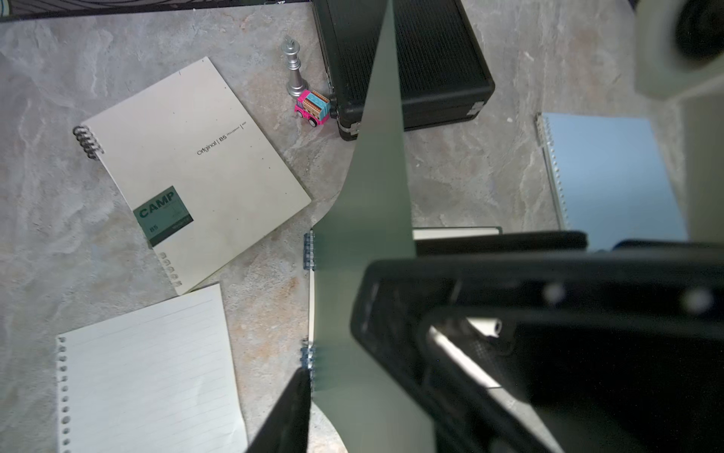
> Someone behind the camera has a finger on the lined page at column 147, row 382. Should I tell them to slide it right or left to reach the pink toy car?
right
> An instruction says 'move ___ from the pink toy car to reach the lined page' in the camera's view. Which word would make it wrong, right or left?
right
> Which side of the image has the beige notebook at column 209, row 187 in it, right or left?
left
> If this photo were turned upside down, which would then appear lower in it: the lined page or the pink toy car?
the pink toy car
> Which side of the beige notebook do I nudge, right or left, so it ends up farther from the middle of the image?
right
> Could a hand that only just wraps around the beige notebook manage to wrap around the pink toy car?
yes
